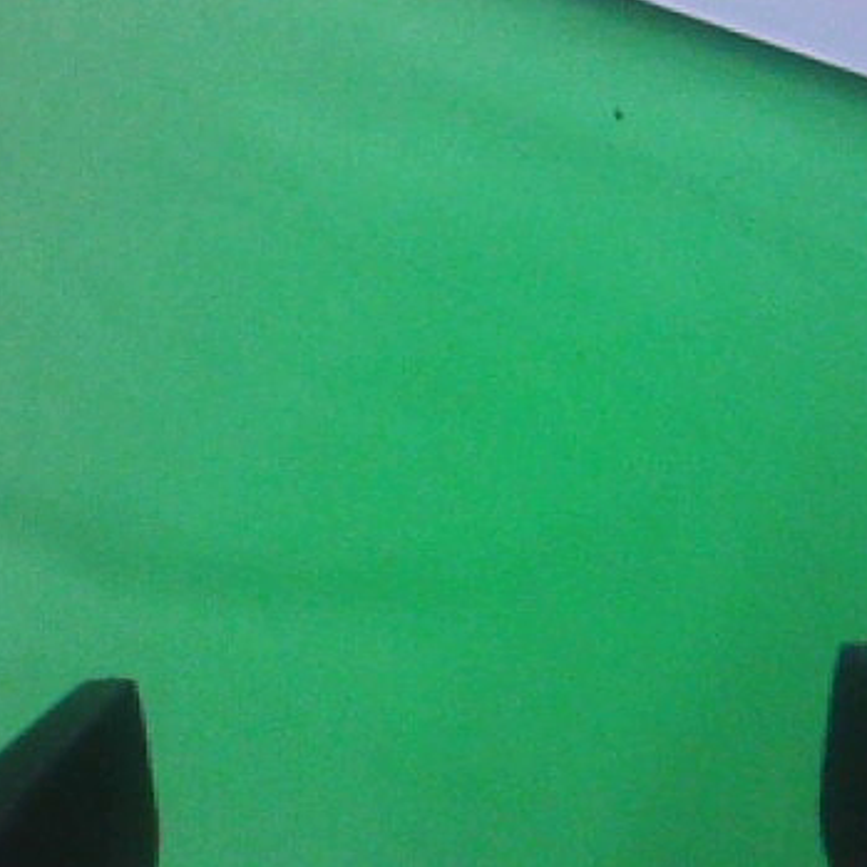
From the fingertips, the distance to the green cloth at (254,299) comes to 8.1 in.
